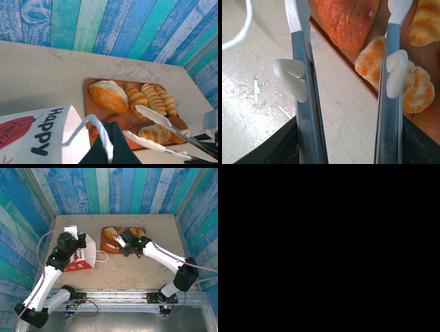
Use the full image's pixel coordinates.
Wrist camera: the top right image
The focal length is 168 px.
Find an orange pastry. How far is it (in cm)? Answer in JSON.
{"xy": [342, 2], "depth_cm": 20.4}
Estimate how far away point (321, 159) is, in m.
0.071
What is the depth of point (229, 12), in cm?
22.9
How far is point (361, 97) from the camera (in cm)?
24.8
